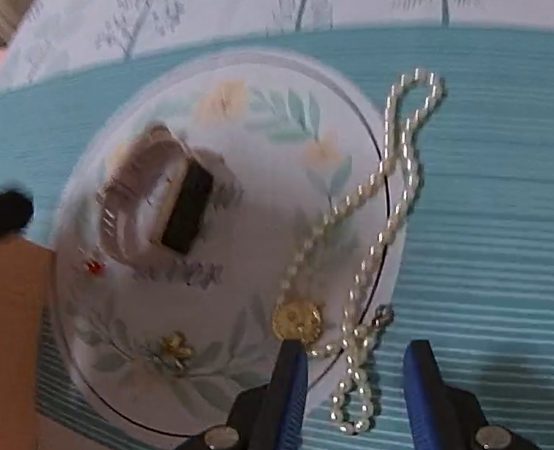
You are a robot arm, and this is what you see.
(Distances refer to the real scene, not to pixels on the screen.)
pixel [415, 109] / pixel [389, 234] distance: 2 in
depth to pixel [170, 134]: 9 in
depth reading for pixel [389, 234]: 7 in
